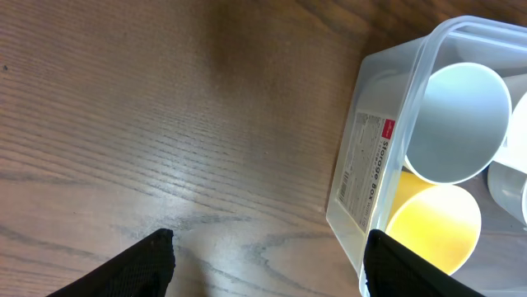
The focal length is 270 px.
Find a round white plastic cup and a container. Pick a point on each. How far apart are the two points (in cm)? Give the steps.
Round white plastic cup: at (459, 129), depth: about 19.9 cm
Container: at (473, 40), depth: about 15.0 cm
Gap in the image plane: about 5.5 cm
Depth gap = 19.9 - 15.0 = 4.9 cm
Straight-line distance = sqrt(gap in the image plane^2 + depth gap^2) = sqrt(5.5^2 + 4.9^2) = 7.4 cm
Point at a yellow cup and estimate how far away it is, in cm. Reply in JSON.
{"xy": [434, 221], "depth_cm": 20.3}
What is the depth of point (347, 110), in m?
0.246
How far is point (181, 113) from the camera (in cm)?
22.3
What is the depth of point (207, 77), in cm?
22.0
